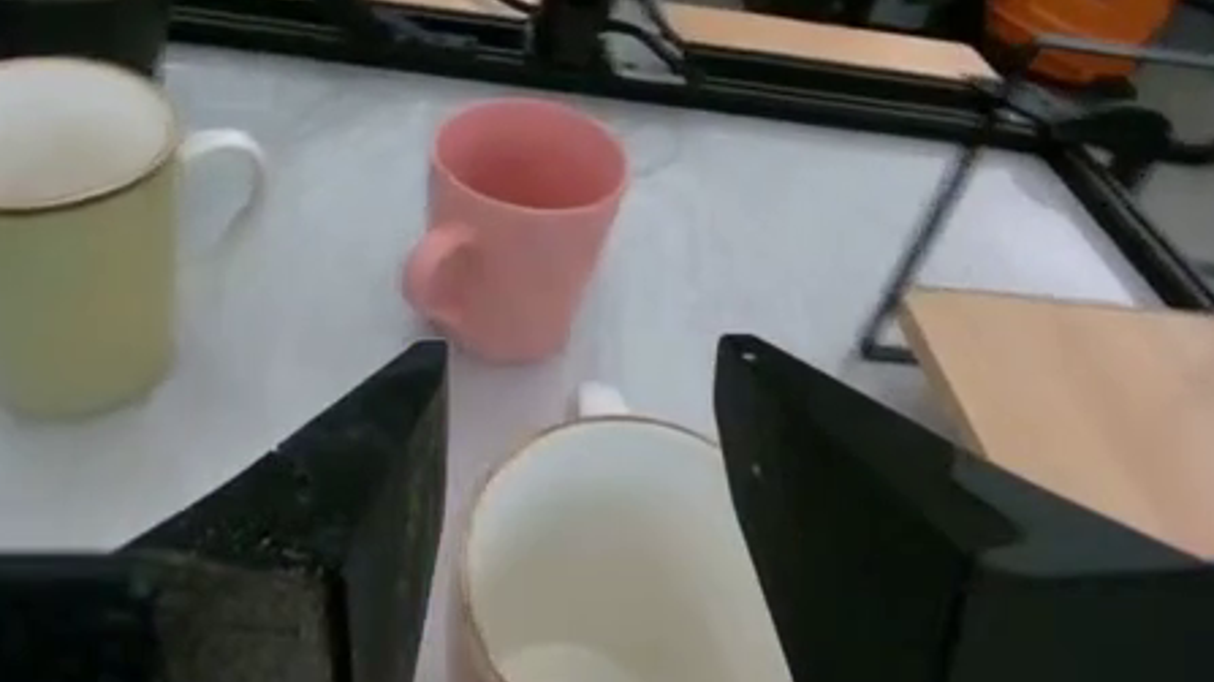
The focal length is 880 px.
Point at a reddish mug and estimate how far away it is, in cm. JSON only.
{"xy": [528, 164], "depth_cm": 40.9}
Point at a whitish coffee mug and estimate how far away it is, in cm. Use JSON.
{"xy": [39, 150], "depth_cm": 30.0}
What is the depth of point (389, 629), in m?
0.07
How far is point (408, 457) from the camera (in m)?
0.08
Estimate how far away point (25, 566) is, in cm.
3.5
